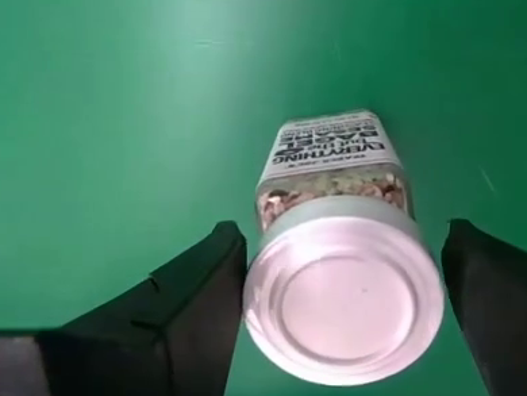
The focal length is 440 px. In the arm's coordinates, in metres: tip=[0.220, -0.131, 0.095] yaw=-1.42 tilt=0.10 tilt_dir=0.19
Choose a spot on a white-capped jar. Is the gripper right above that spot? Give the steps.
White-capped jar: pixel (338, 257)
Spot straight below the gripper: (343, 244)
Error right in the picture ≈ -0.002 m
Error up in the picture ≈ 0.005 m (as if seen from straight overhead; perspective puts the point's pixel below the landing spot)
Picture right, in the arm's axes = (cos(yaw), sin(yaw)) = (cos(-1.42), sin(-1.42)) = (0.150, -0.989)
Picture up, in the arm's axes = (-sin(yaw), cos(yaw)) = (0.989, 0.150)
Move = error right × picture right + error up × picture up = -0.002 × (0.150, -0.989) + 0.005 × (0.989, 0.150) = (0.005, 0.003) m
Target = tip + move = (0.220, -0.131) + (0.005, 0.003) = (0.225, -0.128) m
Length of the move = √(0.005² + 0.003²) = 0.006 m
Lined up (within 0.02 m)? 0.006 < 0.02, so yes
